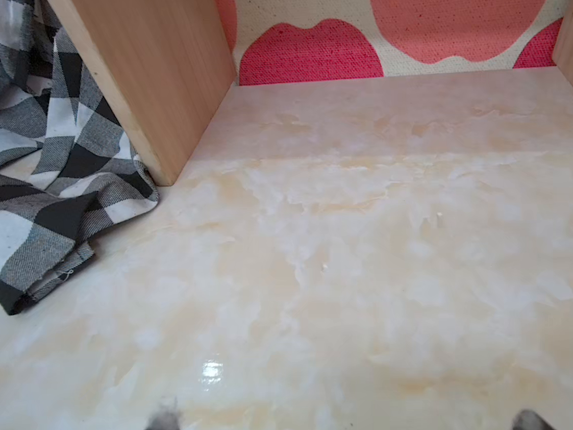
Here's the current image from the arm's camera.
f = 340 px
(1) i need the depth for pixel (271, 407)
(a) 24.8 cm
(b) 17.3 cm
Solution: (b)
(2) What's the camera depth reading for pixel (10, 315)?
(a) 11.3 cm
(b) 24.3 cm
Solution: (b)
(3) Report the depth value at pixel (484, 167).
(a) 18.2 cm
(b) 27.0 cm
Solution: (b)
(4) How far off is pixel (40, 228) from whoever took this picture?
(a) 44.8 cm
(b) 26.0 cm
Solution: (b)
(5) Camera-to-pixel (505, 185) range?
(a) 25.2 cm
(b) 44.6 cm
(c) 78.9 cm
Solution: (a)
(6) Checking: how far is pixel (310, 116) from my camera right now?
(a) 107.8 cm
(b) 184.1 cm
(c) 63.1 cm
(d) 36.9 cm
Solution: (d)
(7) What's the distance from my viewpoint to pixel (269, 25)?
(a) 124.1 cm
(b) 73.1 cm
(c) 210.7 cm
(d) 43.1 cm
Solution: (d)
